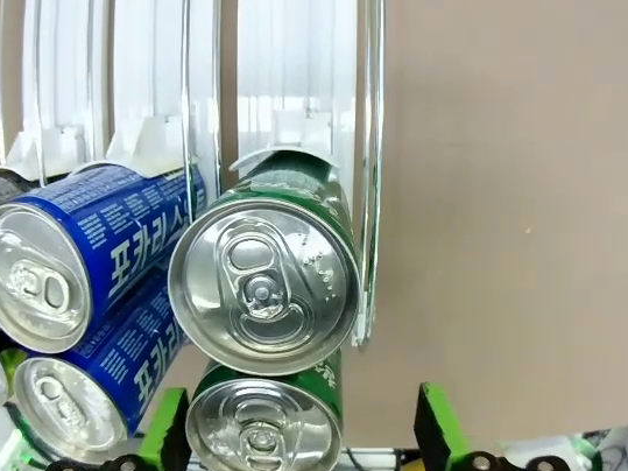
- the point at column 614, row 105 camera distance: 22.0 cm
- the point at column 528, row 307–the point at column 7, row 322 distance: 29.3 cm
- distance the point at column 626, row 276 to the point at column 614, row 105: 12.5 cm
- depth to the point at column 499, row 117: 22.9 cm
- Euclidean the point at column 329, row 430–the point at column 269, row 330: 4.2 cm
- lens-to-point at column 7, row 322 distance: 11.6 cm
- more remote of the point at column 528, row 307 and the point at column 329, row 430: the point at column 528, row 307
- the point at column 269, row 330 distance to camera: 11.1 cm
